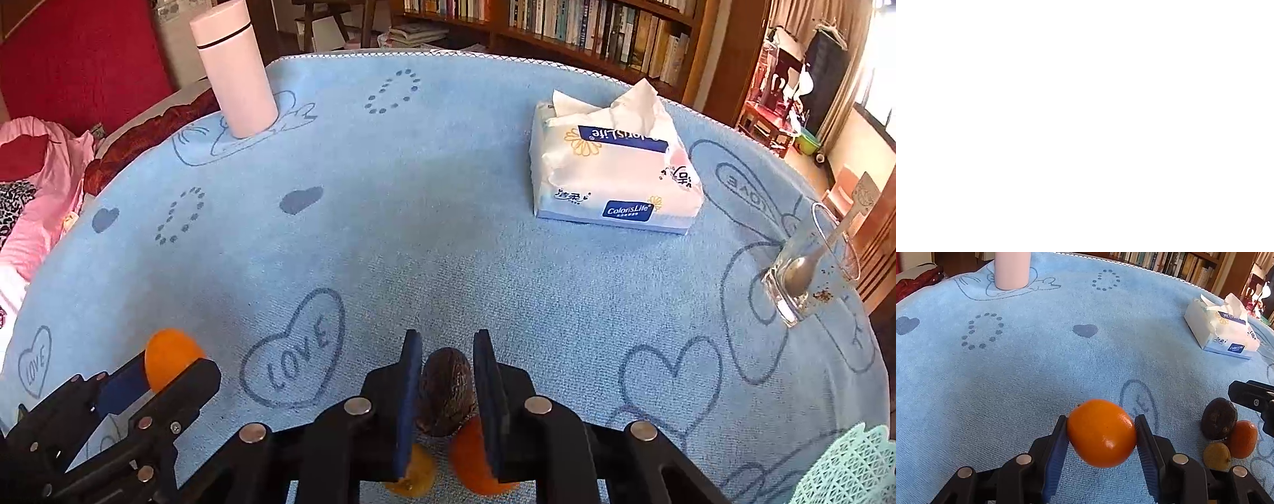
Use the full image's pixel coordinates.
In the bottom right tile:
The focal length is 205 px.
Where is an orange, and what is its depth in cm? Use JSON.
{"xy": [1101, 433], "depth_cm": 10.0}
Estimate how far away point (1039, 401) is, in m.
0.17
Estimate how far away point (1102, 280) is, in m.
0.36
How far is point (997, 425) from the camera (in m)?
0.14
